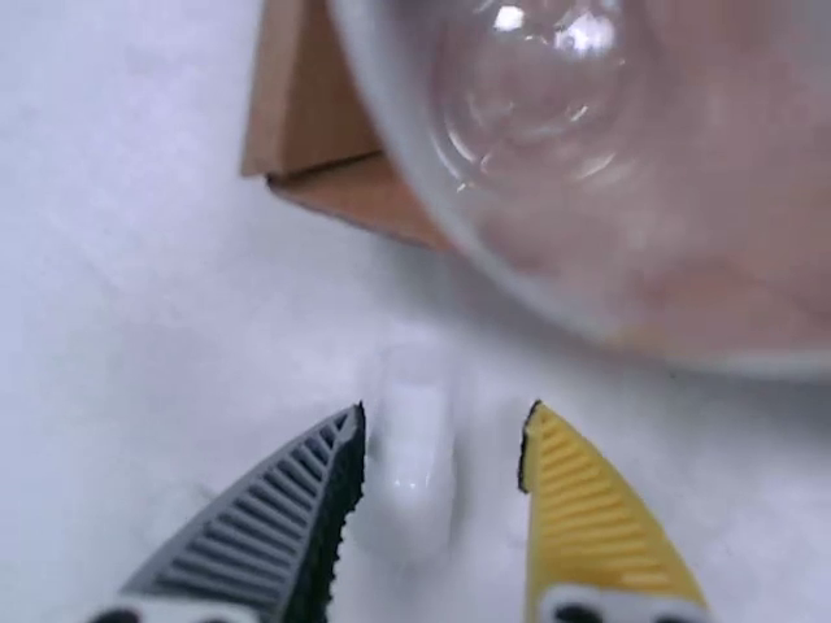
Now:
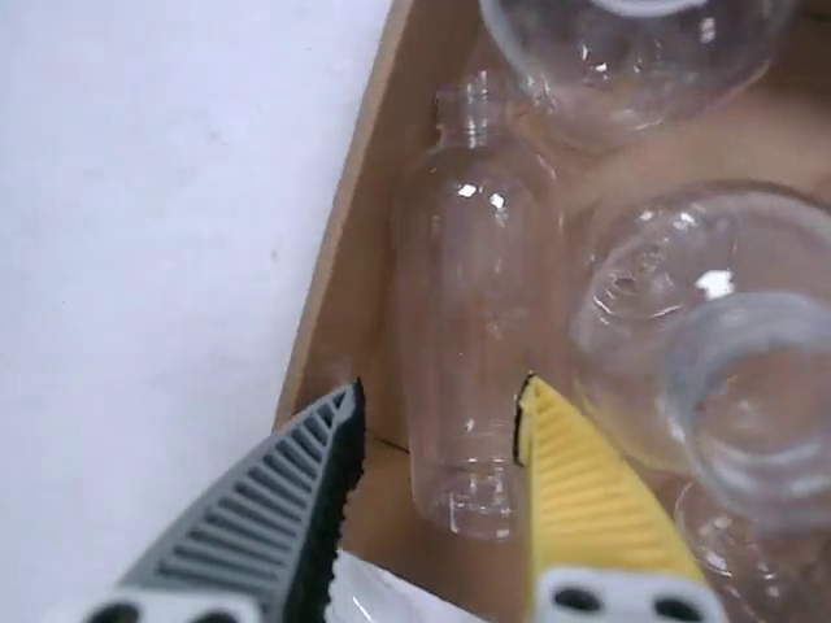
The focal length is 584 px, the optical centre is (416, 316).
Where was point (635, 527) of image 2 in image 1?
on the gripper
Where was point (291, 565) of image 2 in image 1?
on the gripper
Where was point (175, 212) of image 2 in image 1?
out of view
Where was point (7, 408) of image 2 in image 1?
out of view
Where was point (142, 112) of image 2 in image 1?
out of view
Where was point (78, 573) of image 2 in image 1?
out of view
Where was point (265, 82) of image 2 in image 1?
out of view
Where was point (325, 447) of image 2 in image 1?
on the gripper
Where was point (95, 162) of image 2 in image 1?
out of view
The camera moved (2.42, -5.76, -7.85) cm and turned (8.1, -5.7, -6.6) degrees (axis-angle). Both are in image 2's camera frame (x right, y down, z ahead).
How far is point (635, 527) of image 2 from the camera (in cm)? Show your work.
Same point in image 1: it moves with the camera, so can't triangulate
Depth ≈ 9.0 cm
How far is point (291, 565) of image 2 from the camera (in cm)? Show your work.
Same point in image 1: it moves with the camera, so can't triangulate
Depth ≈ 8.5 cm
